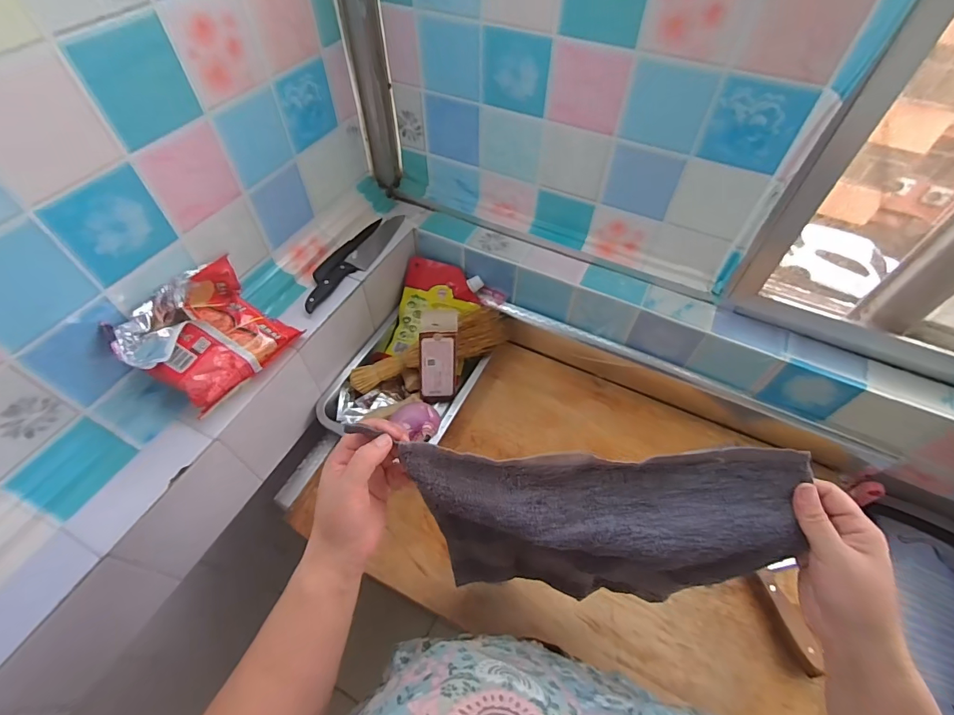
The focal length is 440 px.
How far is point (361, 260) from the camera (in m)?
0.699
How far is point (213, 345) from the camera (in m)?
0.508
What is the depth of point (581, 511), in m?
0.362
